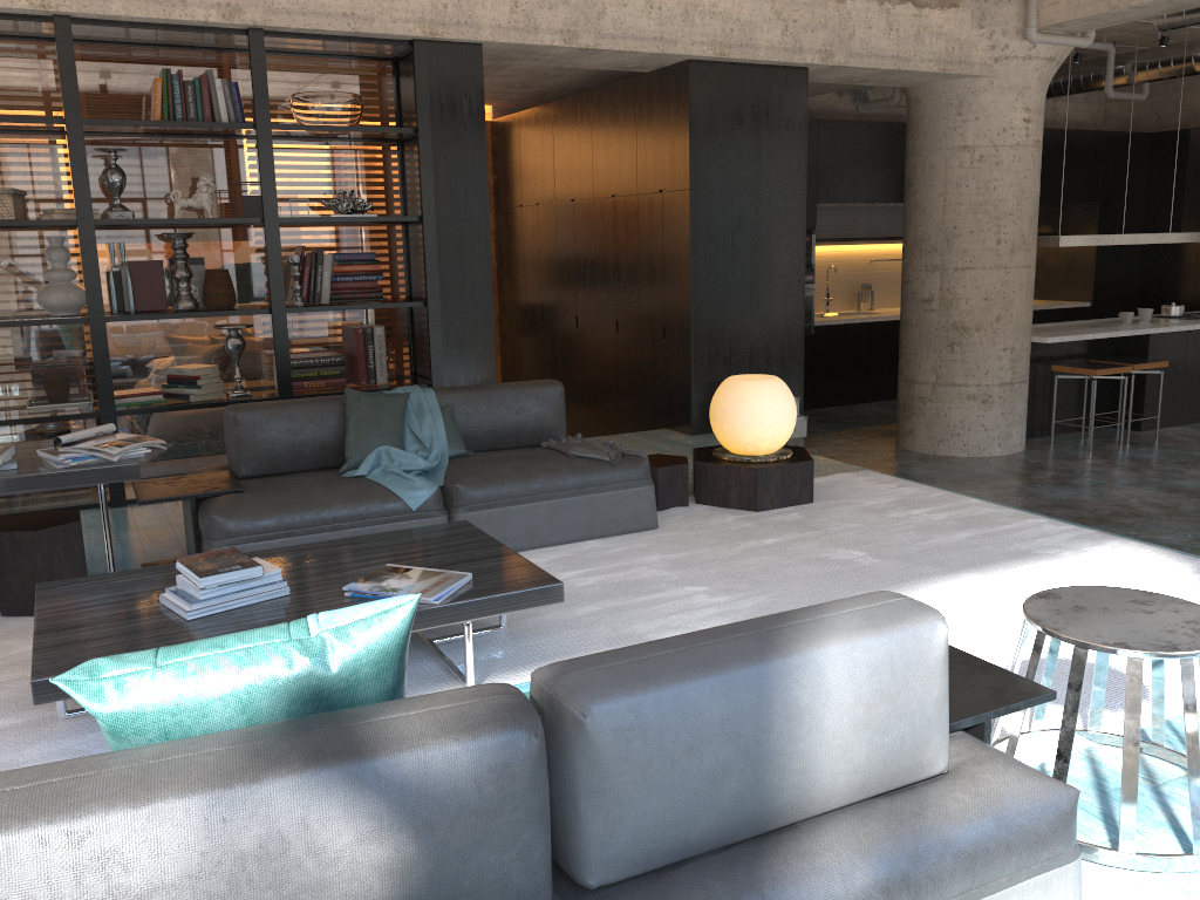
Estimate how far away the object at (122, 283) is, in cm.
594.9
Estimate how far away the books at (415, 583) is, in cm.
328.6
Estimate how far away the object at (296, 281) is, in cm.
616.9
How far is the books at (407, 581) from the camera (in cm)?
329.0
